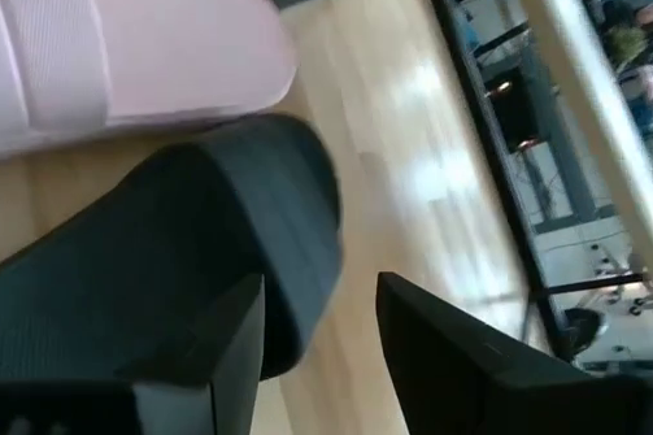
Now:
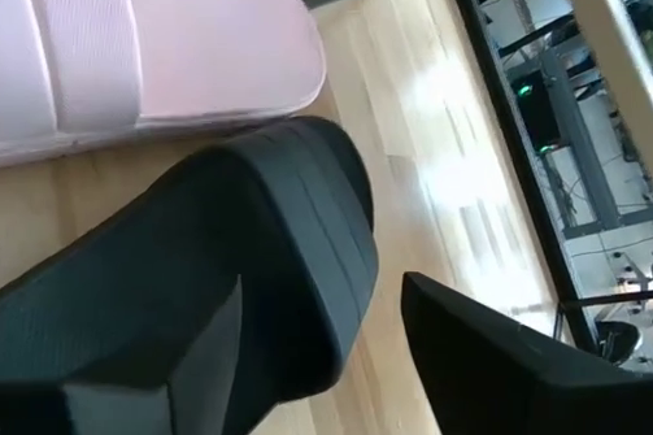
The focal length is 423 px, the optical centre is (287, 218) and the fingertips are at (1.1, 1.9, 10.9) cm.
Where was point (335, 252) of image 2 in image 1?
[300, 246]
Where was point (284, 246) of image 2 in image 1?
[250, 240]
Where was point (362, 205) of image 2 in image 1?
[327, 198]
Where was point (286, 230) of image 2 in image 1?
[251, 225]
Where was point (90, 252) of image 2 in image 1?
[62, 241]
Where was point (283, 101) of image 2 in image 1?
[253, 99]
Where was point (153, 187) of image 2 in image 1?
[124, 182]
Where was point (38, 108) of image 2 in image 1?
[10, 108]
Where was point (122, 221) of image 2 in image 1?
[92, 215]
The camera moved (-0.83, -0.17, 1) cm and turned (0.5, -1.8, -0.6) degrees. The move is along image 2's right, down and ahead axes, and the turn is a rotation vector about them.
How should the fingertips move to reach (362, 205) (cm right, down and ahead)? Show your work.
Match in image 1: (327, 198)
Lens distortion: small
Without the rotation = (327, 198) rotated by (-0.5, 1.8, 0.6) degrees = (341, 202)
Disparity in x = 341 - 362 = -21 px
Pixels from centre = 341 - 287 = 54 px
Depth = (focal length × move right - pixels from centre × move ahead) / disparity = (423 × (-0.83) - 54 × 1) / (-21) = (-351.09 - 54) / (-21) = -405.09 / (-21) = 19.3 cm
Right of the camera = (x - centre x) × depth / focal length = (362 - 287) × 19.3 / 423 = 3.4 cm
Down from the camera = (y - centre y) × depth / focal length = (205 - 218) × 19.3 / 423 = -0.6 cm
Offset = (right, down, depth) - fingertips = (3.4, -0.6, 19.3) - (1.1, 1.9, 10.9) = (2.3, -2.5, 8.4) cm
Would the fingertips close on that exact spot? no
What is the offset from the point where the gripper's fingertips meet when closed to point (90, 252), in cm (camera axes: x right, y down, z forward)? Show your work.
Match in image 1: (62, 241)
Lens distortion: small
Without the rotation = (62, 241) rotated by (-0.5, 1.8, 0.6) degrees = (78, 242)
Disparity in x = 78 - 90 = -12 px
Pixels from centre = 78 - 287 = -209 px
Depth = (focal length × move right - pixels from centre × move ahead) / disparity = (423 × (-0.83) - (-209) × 1) / (-12) = (-351.09 - (-209)) / (-12) = -142.09 / (-12) = 11.8 cm
Right of the camera = (x - centre x) × depth / focal length = (90 - 287) × 11.8 / 423 = -5.5 cm
Down from the camera = (y - centre y) × depth / focal length = (252 - 218) × 11.8 / 423 = 0.9 cm
Offset = (right, down, depth) - fingertips = (-5.5, 0.9, 11.8) - (1.1, 1.9, 10.9) = (-6.6, -1.0, 0.9) cm
Would the fingertips close on that exact spot? no
